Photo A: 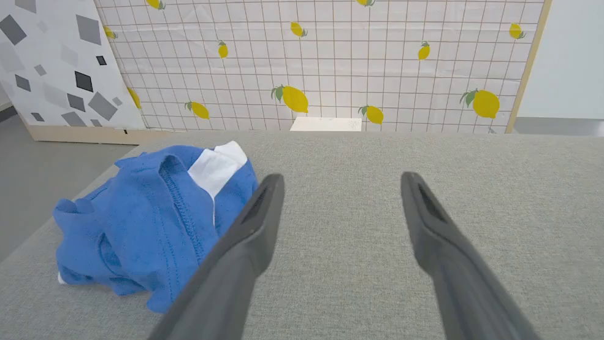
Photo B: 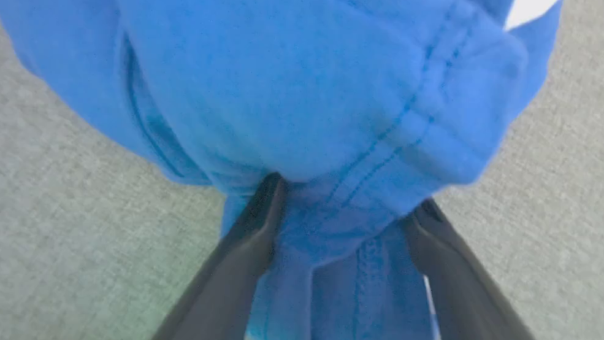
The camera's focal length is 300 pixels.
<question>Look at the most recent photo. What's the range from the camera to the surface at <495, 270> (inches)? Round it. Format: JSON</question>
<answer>{"answer_in": 4}</answer>
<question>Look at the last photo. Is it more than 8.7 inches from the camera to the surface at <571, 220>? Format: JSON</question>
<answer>{"answer": false}</answer>
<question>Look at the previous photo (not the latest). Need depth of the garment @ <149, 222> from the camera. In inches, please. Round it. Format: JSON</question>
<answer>{"answer_in": 9}</answer>
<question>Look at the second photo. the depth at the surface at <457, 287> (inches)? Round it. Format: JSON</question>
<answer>{"answer_in": 3}</answer>
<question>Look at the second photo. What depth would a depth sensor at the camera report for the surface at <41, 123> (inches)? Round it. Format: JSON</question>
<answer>{"answer_in": 5}</answer>
